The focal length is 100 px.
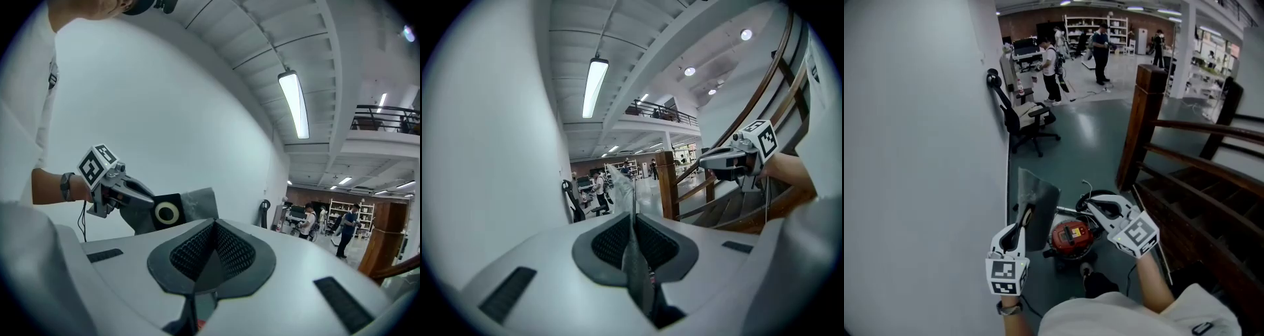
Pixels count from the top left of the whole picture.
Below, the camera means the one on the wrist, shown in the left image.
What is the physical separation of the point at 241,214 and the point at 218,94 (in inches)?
53.44

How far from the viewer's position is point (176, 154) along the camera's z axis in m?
0.68

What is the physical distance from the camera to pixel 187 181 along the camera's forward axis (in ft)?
2.43

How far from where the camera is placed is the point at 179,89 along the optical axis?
0.63 meters

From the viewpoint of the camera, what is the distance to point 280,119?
156.4 cm

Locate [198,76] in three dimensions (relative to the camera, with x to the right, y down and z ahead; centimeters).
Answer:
(-10.7, -75.7, 70.9)

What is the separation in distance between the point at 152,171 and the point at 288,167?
3.50 m

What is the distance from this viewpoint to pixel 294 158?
292.0 cm

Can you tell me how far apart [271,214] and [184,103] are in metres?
2.57

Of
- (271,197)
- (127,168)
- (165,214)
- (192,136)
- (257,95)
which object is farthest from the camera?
(271,197)

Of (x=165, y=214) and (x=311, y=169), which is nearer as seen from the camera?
(x=165, y=214)

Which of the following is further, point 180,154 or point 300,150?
point 300,150

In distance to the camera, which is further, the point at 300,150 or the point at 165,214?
the point at 300,150

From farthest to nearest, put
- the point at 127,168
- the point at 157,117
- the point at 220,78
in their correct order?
the point at 220,78
the point at 157,117
the point at 127,168

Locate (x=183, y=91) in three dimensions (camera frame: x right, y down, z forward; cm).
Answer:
(-19.8, -56.1, 65.5)

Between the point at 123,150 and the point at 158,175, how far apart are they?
0.808 ft

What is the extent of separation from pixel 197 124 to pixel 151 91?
0.39 m

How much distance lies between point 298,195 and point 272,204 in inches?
197.99

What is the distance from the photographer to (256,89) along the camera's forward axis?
117.7cm

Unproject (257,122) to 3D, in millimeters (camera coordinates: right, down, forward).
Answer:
(679, -656, 1335)

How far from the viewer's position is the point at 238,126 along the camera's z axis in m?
1.06

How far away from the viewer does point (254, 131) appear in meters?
1.29

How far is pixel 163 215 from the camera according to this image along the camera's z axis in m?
0.24
